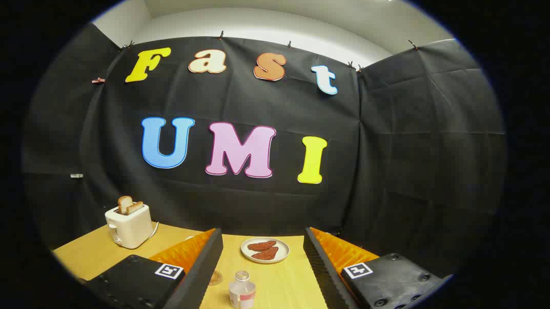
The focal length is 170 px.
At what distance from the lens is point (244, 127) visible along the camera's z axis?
2.820ft

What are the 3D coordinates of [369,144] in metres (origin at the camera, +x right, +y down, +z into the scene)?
(0.623, -0.084, 0.981)

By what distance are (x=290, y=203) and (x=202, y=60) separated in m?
1.12

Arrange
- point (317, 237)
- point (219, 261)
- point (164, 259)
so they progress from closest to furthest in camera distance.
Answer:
point (164, 259), point (317, 237), point (219, 261)

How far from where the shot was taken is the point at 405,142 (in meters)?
0.76

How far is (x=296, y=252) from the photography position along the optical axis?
0.57 m

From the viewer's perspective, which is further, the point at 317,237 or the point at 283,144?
the point at 283,144

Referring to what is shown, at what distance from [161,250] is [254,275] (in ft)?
1.26

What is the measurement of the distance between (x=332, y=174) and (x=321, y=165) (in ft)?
0.33

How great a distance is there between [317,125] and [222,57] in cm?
77.0

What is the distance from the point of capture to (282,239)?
0.69 metres

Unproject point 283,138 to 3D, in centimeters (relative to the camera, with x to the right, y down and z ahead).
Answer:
(4.8, -9.9, 90.6)

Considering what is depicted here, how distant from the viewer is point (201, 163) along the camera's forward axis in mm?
791

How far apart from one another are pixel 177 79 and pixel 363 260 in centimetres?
110.9

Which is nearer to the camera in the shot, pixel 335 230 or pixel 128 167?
pixel 128 167

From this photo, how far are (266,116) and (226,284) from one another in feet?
2.88

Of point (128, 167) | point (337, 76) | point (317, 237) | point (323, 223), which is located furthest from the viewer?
point (337, 76)

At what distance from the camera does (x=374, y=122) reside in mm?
970

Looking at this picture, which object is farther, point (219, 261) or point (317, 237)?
point (219, 261)

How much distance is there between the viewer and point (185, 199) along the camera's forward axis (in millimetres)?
758

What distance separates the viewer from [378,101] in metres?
0.95

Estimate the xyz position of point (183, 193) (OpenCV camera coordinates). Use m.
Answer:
(-0.471, 0.228, 0.758)

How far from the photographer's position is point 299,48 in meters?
1.03
